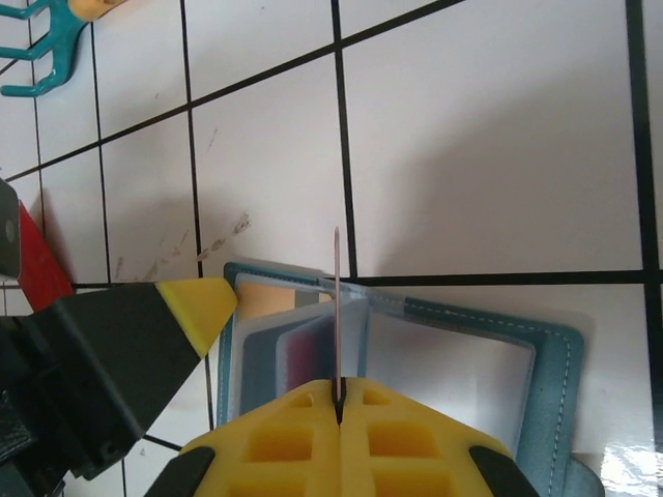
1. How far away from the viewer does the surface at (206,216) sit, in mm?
roughly 224 mm
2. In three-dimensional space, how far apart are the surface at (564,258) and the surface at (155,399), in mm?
roughly 152 mm
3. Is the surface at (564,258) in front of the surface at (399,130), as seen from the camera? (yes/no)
yes
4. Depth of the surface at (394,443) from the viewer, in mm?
roughly 72 mm
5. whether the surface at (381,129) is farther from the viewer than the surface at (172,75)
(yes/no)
no
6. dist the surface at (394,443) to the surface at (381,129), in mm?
roughly 123 mm
